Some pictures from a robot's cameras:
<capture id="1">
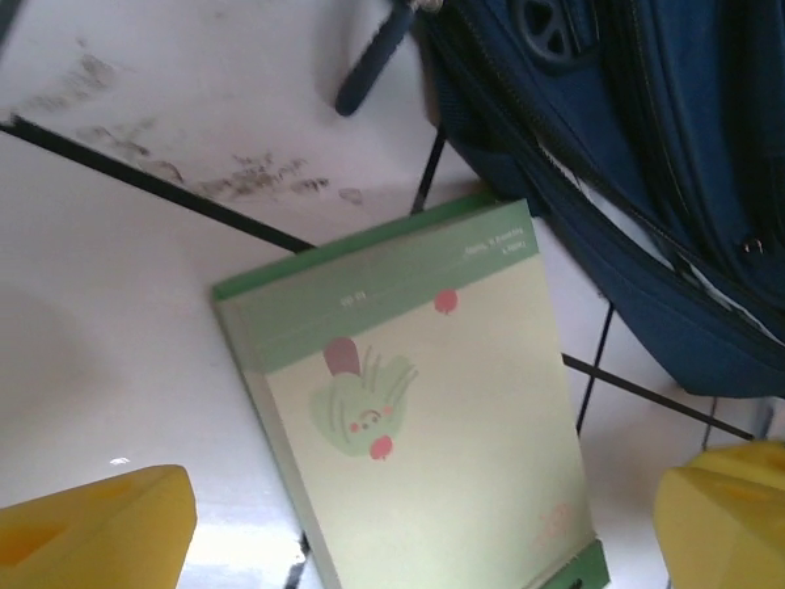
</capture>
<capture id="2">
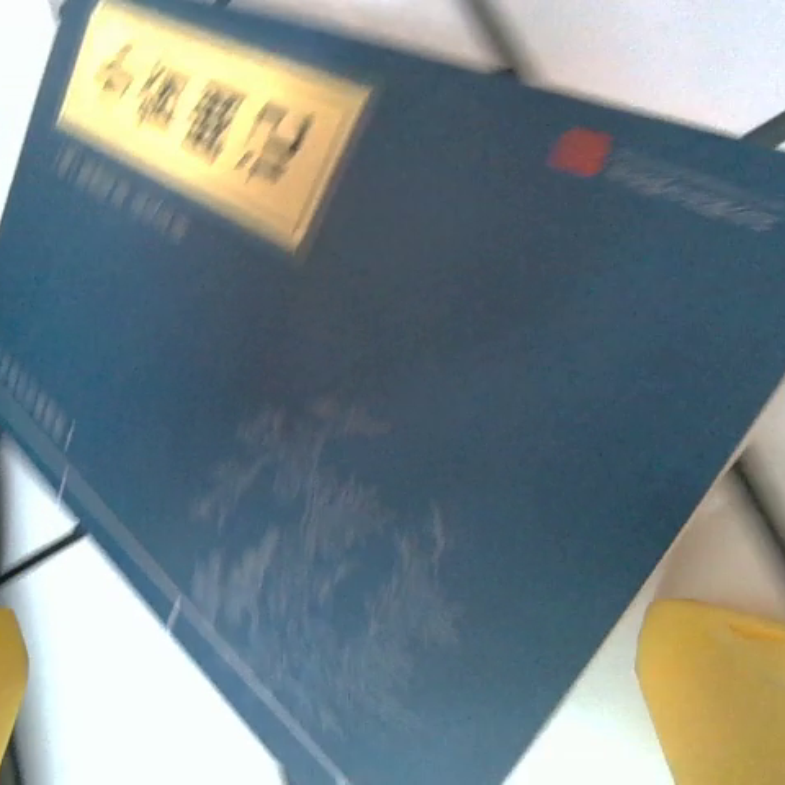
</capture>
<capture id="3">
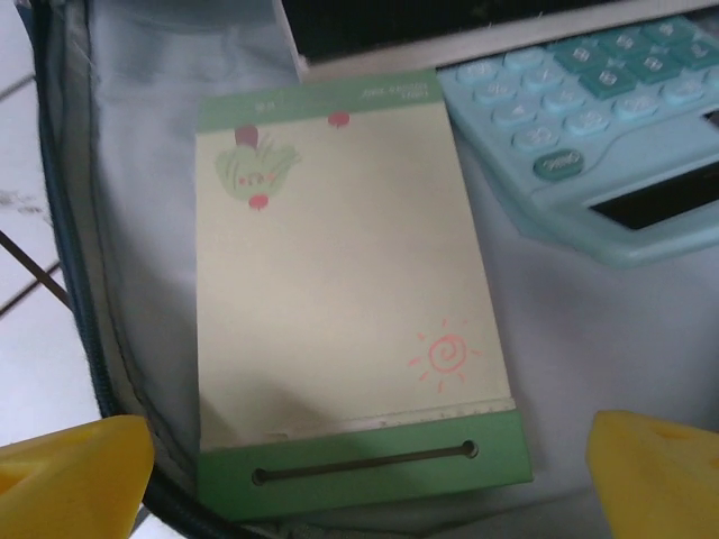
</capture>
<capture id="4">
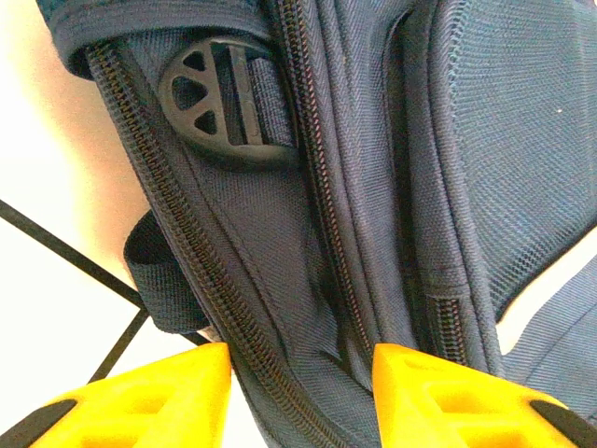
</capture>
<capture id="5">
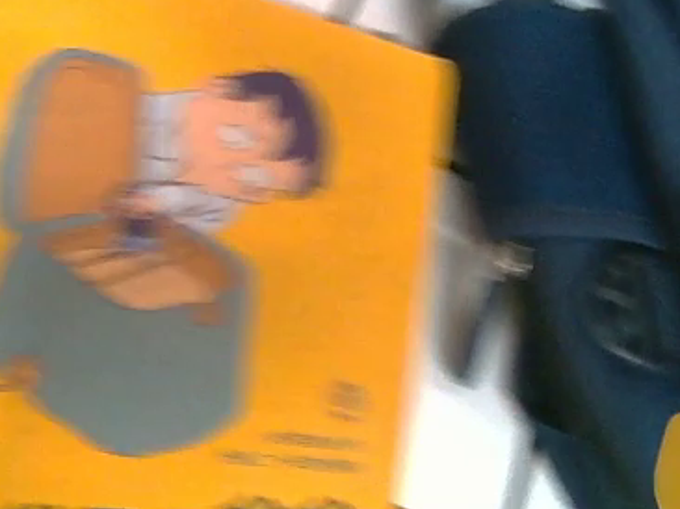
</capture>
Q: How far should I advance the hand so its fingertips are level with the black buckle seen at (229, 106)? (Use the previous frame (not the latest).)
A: 2.6 cm more.
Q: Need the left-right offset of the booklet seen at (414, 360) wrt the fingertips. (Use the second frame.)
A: Maybe 1.5 cm right.
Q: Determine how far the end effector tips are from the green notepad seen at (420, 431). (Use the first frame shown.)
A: roughly 4.5 cm
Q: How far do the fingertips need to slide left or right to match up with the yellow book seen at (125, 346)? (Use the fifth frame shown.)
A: That's 3.9 cm left.
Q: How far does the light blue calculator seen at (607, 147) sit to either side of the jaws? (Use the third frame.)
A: 8.6 cm right or so.
